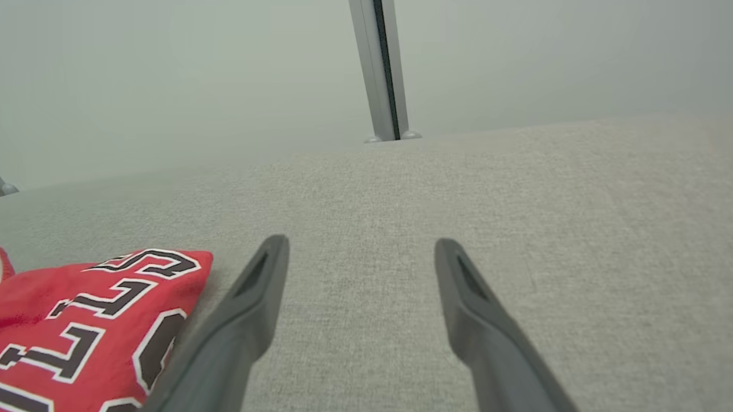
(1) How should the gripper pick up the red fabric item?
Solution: Pinch a raised fold and lift gently.
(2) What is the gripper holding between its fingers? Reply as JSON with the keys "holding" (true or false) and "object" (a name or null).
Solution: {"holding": false, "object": null}
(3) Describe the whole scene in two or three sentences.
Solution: A pair of dark gripper fingers reaches over a plain, light grey surface with a speckled, carpet-like texture. A red piece of fabric with black and white lettering lies at the lower left. Behind the surface is a pale, plain background with a metal post standing near the middle.
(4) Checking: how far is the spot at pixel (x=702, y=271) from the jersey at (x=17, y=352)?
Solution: 346 mm
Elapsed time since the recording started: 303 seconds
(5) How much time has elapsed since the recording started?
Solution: 303 seconds have elapsed since the recording started.
